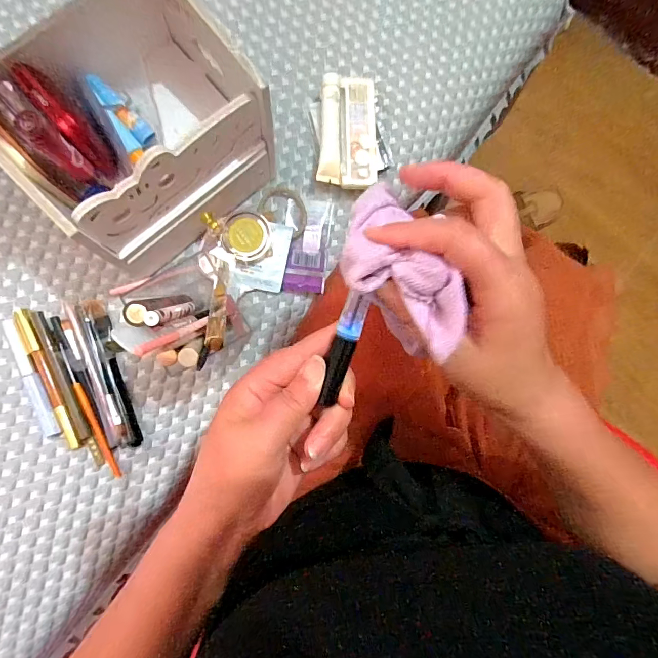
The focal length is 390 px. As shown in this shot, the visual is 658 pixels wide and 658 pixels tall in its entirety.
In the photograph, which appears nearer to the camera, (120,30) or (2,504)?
(120,30)

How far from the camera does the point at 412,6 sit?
0.441 meters

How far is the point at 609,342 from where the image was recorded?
1.034m

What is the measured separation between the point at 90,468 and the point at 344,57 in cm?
50.0

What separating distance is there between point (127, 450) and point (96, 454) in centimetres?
2.7

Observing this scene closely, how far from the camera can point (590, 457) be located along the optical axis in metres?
0.256

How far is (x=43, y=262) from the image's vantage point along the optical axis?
0.386 m

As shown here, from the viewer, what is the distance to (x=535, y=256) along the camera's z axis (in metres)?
0.888

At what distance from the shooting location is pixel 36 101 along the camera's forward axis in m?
0.266

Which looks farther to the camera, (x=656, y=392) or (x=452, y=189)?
(x=656, y=392)

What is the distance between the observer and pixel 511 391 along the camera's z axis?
0.739 ft

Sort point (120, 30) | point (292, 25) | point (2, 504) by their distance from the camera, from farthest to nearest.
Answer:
point (292, 25) > point (2, 504) > point (120, 30)

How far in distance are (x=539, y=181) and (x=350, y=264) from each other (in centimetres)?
101.4

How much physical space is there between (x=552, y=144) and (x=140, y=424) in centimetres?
108.2

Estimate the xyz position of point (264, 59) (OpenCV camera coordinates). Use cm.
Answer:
(-6.9, -29.1, 42.4)

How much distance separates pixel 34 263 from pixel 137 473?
9.06 inches

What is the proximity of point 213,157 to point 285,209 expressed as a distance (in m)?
0.105

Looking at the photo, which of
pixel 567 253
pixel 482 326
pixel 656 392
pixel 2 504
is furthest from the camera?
pixel 656 392

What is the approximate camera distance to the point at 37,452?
36.9 cm

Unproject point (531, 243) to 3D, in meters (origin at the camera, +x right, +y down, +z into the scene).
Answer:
(0.453, -0.192, 0.876)

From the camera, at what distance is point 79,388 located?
14.57 inches

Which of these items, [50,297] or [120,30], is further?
[50,297]

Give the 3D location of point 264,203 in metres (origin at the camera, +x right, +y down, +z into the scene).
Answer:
(-0.067, -0.132, 0.412)
